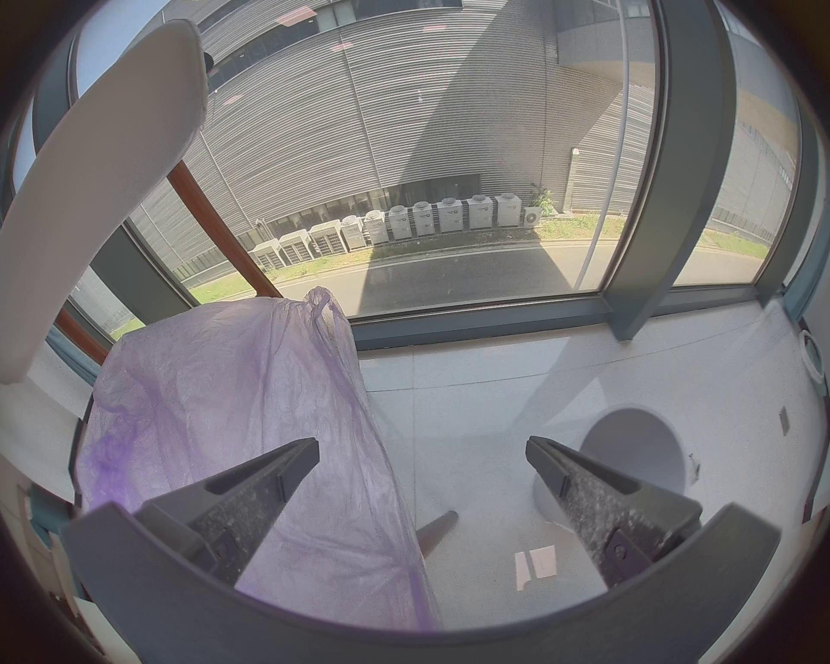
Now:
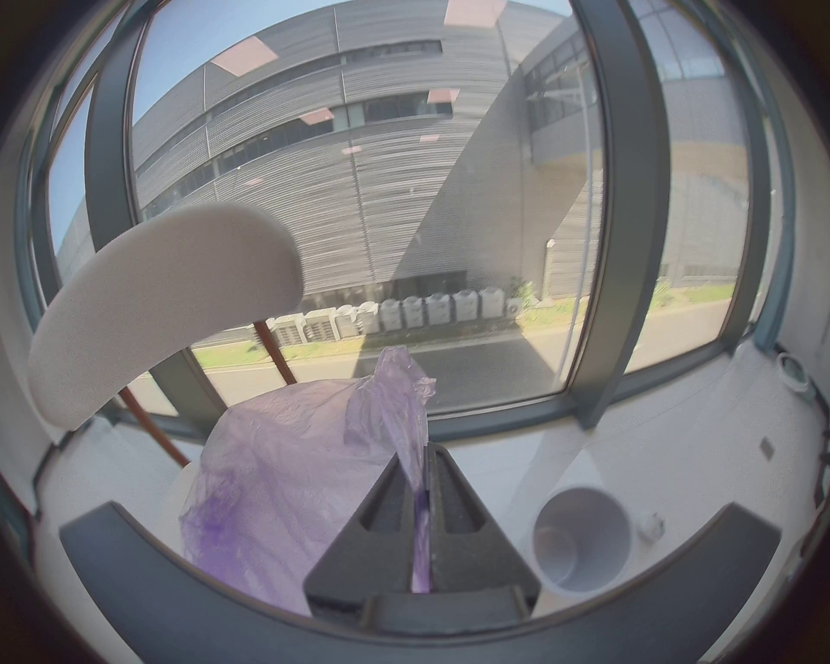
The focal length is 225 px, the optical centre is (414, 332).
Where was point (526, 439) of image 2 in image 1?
[549, 344]
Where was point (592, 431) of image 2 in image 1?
[627, 343]
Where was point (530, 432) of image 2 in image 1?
[553, 337]
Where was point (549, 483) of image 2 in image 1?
[572, 399]
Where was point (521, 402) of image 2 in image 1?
[546, 300]
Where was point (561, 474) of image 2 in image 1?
[586, 390]
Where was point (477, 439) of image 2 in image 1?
[491, 340]
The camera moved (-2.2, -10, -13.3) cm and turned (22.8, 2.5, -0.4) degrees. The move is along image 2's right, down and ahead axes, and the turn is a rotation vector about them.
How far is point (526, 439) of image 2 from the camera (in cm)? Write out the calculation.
Same point in image 1: (549, 344)
Lens distortion: too large to triangulate
Depth ≈ 68.4 cm
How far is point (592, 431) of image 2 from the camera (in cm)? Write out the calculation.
Same point in image 1: (627, 343)
Lens distortion: too large to triangulate
Depth ≈ 64.2 cm
